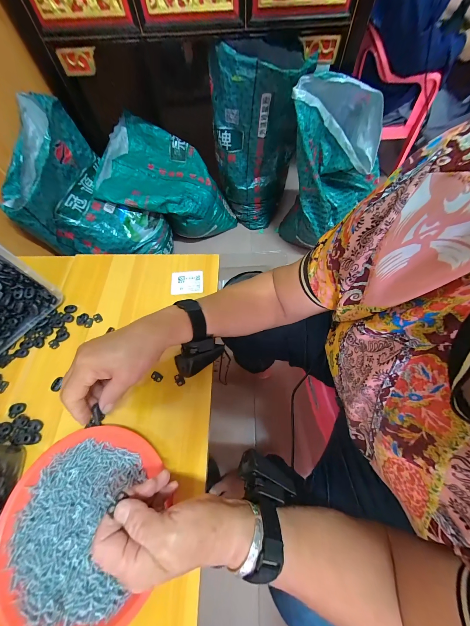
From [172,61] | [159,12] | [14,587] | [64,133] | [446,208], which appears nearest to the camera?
[446,208]

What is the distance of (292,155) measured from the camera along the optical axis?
0.953m

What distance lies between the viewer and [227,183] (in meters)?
1.005

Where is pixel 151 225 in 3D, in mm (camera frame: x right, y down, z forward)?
(-343, -361, 926)

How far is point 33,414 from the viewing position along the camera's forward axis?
332mm

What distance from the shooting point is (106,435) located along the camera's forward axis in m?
0.300

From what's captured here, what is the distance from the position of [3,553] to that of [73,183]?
3.168 ft

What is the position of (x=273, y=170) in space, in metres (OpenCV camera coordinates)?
(0.163, -0.612, 0.967)

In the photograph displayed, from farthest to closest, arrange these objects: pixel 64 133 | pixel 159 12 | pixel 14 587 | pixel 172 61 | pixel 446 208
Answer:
1. pixel 172 61
2. pixel 64 133
3. pixel 159 12
4. pixel 14 587
5. pixel 446 208

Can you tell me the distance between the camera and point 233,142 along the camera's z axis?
2.788 feet

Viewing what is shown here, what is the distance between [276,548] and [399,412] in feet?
0.569

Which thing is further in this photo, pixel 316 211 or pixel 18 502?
pixel 316 211

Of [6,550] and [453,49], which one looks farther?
[453,49]

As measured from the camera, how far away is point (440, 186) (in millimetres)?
162

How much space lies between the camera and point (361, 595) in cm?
21.5

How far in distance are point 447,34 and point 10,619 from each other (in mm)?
1572

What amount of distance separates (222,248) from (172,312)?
95.6cm

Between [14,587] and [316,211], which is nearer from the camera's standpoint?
[14,587]

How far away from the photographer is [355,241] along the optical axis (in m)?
0.221

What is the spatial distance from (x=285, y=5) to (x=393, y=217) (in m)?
0.756

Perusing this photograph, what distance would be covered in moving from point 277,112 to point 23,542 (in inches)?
44.33

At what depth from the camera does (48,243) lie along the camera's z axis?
69.0 cm

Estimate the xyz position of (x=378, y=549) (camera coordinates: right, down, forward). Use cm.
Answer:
(15.5, 25.5, 24.3)
